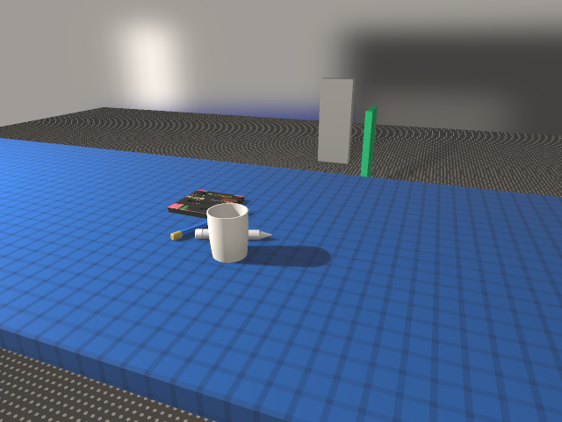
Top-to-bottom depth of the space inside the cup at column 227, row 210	5.8 cm
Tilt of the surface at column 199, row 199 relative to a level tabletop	2°
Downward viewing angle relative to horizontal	23°
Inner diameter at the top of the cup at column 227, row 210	4.8 cm
